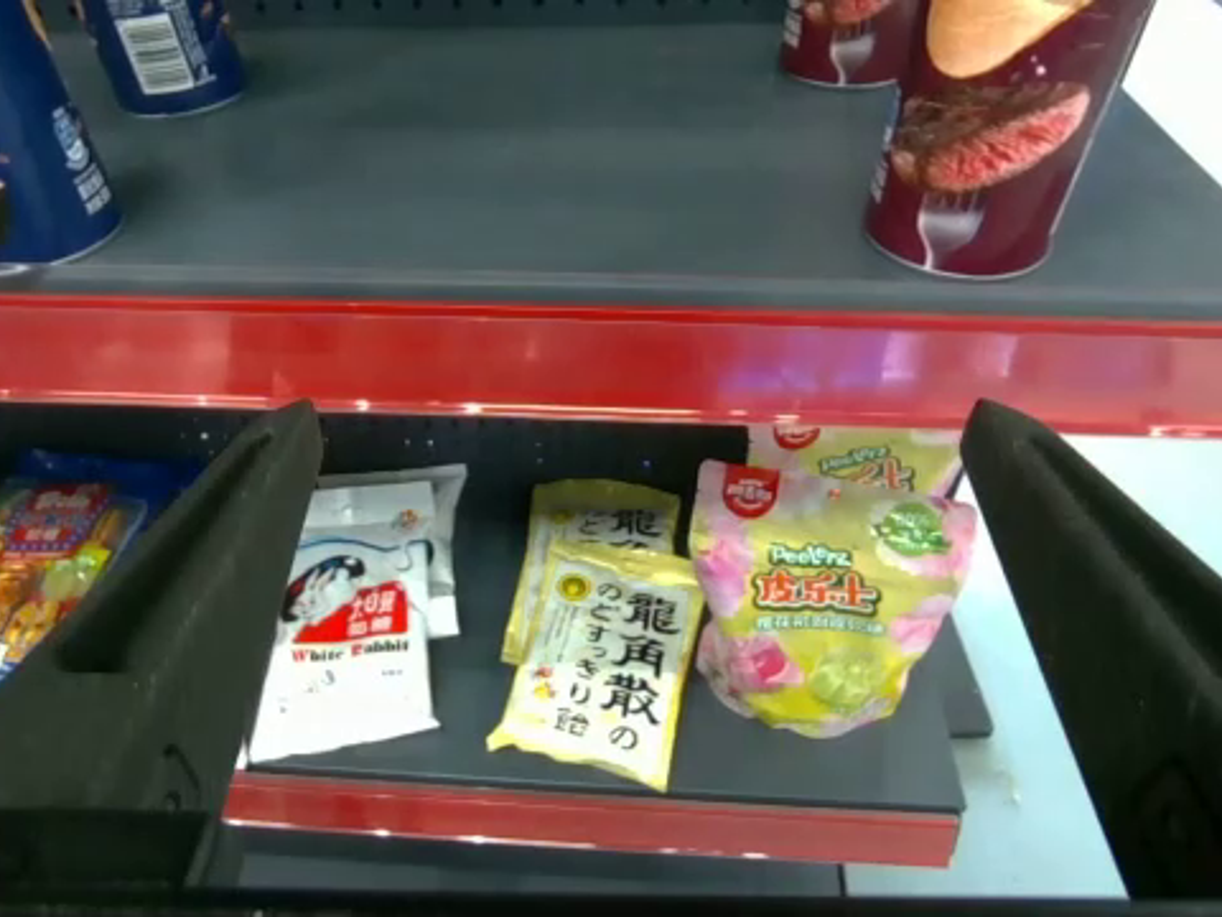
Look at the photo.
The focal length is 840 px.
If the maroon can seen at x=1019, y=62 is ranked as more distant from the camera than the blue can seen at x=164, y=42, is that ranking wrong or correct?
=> wrong
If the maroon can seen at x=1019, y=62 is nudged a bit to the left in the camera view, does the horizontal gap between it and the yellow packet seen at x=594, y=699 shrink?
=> yes
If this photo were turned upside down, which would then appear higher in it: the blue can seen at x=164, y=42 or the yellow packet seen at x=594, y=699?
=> the yellow packet
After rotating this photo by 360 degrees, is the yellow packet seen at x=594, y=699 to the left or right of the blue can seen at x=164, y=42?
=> right
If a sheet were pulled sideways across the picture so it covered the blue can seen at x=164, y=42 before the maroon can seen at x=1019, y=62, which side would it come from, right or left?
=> left
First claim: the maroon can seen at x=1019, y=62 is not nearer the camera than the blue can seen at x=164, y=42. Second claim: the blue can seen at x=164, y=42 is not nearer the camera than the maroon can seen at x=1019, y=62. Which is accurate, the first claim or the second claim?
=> the second claim
